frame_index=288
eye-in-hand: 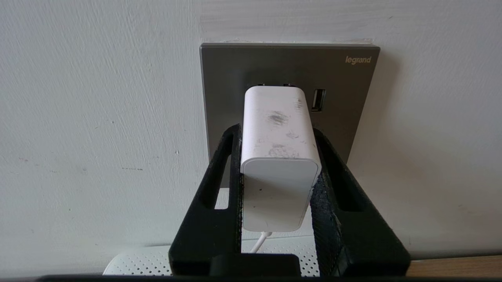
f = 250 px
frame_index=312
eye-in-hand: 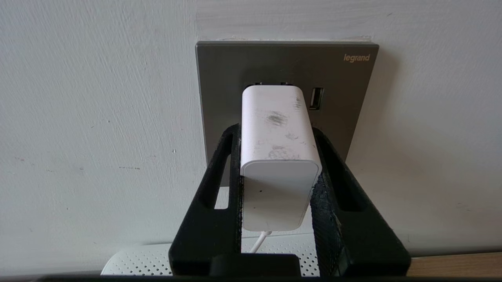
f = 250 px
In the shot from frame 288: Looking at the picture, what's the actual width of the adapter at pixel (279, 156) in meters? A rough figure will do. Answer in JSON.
{"estimate_m": 0.03}
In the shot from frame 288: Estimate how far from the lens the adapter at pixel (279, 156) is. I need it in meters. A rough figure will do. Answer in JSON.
{"estimate_m": 0.09}
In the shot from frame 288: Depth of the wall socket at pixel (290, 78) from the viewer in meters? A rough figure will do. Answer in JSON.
{"estimate_m": 0.13}
